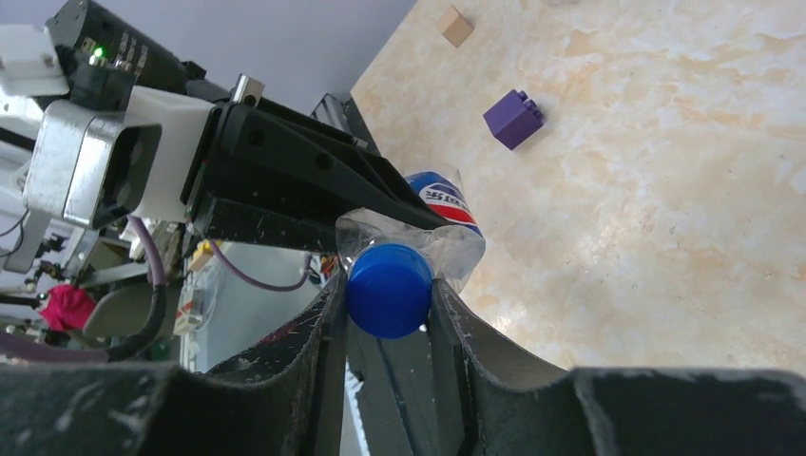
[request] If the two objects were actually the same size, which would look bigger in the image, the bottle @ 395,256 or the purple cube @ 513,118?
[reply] The bottle
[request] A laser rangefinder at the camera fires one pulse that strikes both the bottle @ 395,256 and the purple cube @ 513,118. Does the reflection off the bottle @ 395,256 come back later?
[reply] No
